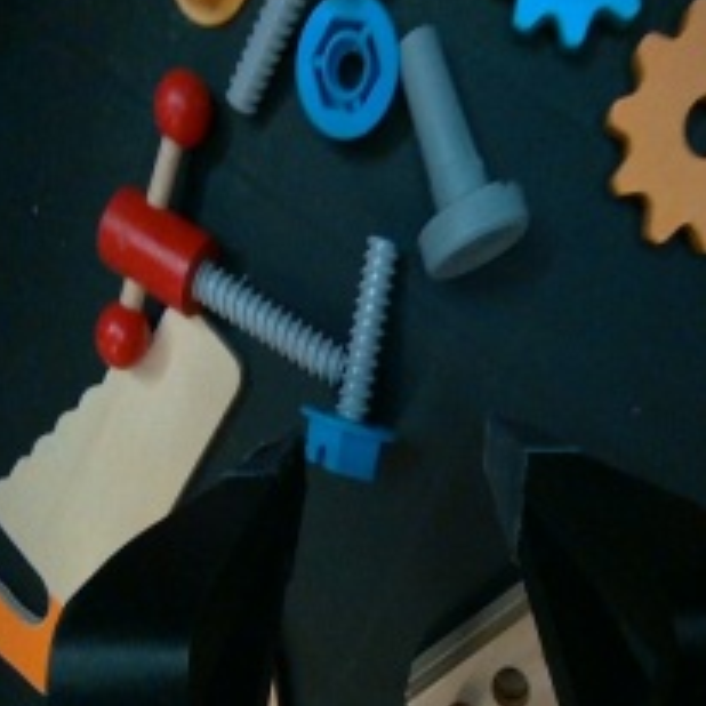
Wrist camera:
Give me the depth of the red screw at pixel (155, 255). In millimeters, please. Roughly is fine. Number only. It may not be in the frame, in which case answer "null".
190
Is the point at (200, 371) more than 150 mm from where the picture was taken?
yes
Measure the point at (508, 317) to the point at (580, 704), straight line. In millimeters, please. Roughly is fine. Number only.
101
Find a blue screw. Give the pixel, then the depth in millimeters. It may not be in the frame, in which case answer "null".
(354, 385), 177 mm
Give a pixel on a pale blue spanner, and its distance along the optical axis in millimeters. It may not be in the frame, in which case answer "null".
null
